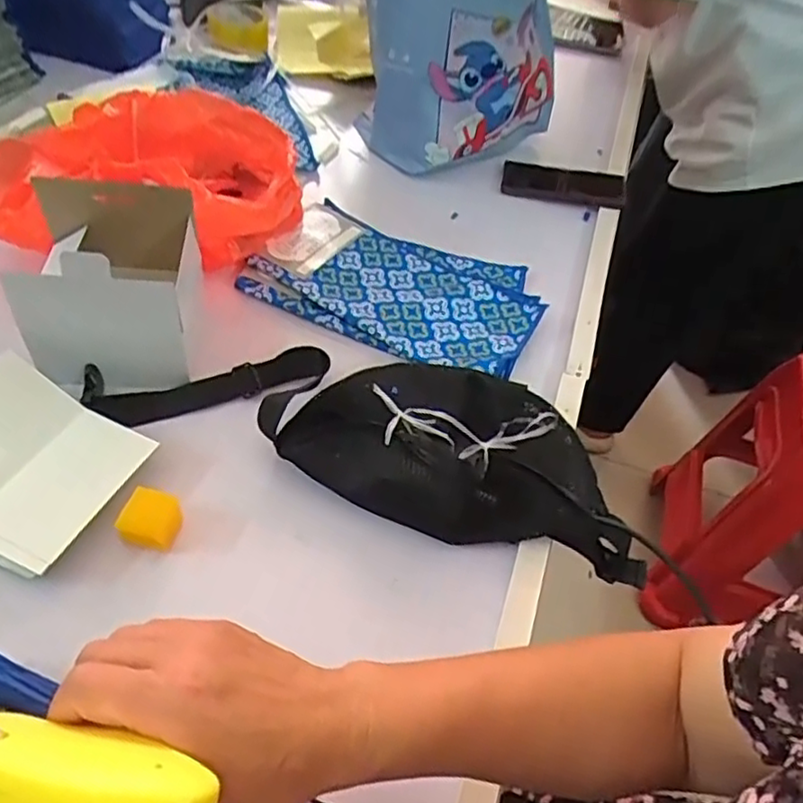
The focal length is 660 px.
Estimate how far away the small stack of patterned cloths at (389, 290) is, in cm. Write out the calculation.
Edge pixels: (252, 257), (533, 334)
True size ~ 31.9 cm
Apparent size = sqrt((533 - 252)**2 + (334 - 257)**2) = 291 px
Distance from the camera = focal length * true size / apparent size = 660 * 31.9 / 291 = 72.4 cm
